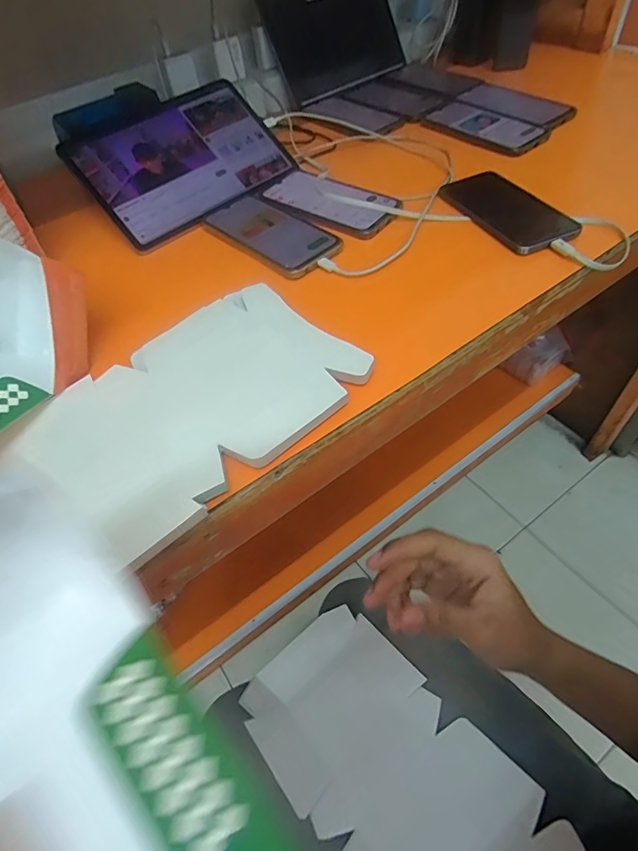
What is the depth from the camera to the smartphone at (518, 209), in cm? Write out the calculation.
Edge pixels: (463, 178), (569, 241)
Actual span across the view ≈ 14.0 cm
Apparent span = sqrt((569 - 463)^2 + (241 - 178)^2) = 123 px
Focal length ≈ 460 px
Depth = focal length * actual span / apparent span = 460 * 14.0 / 123 = 52.4 cm
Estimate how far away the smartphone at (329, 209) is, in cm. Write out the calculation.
Edge pixels: (270, 185), (388, 221)
Actual span across the view ≈ 15.0 cm
Apparent span = sqrt((388 - 270)^2 + (221 - 185)^2) = 123 px
Depth = focal length * actual span / apparent span = 460 * 15.0 / 123 = 56.1 cm
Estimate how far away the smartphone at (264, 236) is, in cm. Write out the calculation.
Edge pixels: (212, 213), (316, 265)
Actual span across the view ≈ 13.5 cm
Apparent span = sqrt((316 - 212)^2 + (265 - 213)^2) = 116 px
Depth = focal length * actual span / apparent span = 460 * 13.5 / 116 = 53.5 cm
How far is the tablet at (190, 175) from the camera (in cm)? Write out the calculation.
Edge pixels: (97, 201), (256, 114)
Actual span across the view ≈ 22.9 cm
Apparent span = sqrt((256 - 97)^2 + (201 - 114)^2) = 181 px
Depth = focal length * actual span / apparent span = 460 * 22.9 / 181 = 58.2 cm
